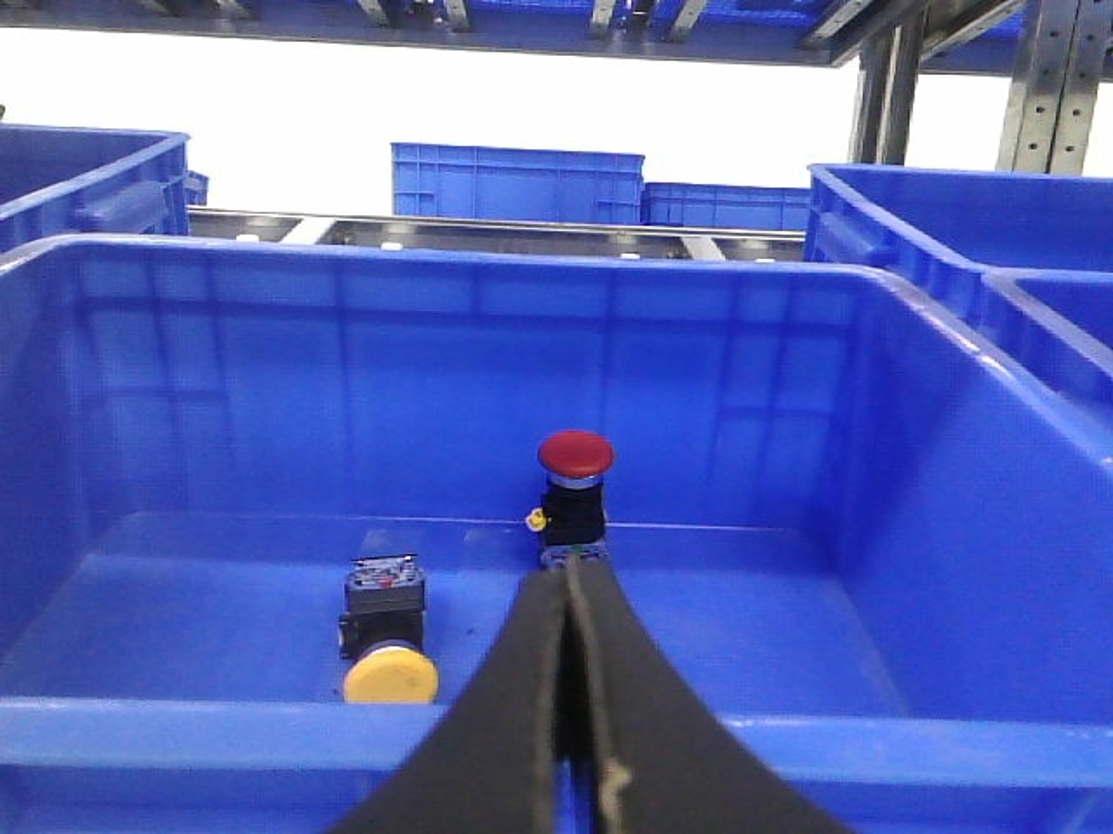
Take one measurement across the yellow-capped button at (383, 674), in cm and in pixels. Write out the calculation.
True span ~ 3.4 cm
Edge pixels: (346, 674), (439, 674)
Span in the image = 439 - 346 = 93 px
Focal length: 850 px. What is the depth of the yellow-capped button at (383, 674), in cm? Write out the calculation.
Distance = focal length * true span / span in the image = 850 * 3.4 / 93 = 31.1 cm
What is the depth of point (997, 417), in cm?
30.1
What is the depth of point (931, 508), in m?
0.35
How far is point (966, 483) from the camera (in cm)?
31.9
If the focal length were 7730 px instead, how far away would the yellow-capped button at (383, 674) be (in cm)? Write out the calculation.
Distance = focal length * true span / span in the image = 7730 * 3.4 / 93 = 282.6 cm
